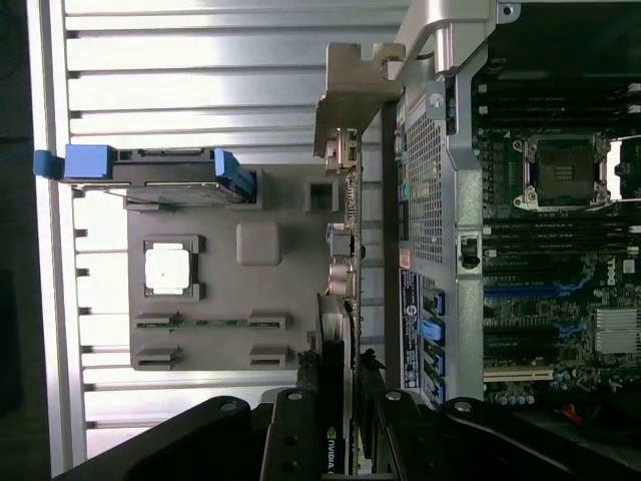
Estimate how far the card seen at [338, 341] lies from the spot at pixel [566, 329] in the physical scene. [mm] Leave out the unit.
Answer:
344
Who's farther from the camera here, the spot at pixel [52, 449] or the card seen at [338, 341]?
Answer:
spot at pixel [52, 449]
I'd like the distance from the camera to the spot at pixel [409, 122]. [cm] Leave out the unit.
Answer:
33.9
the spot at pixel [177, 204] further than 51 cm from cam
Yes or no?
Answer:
no
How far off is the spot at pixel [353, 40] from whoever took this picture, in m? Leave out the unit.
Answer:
0.398
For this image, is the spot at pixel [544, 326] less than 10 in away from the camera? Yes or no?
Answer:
no
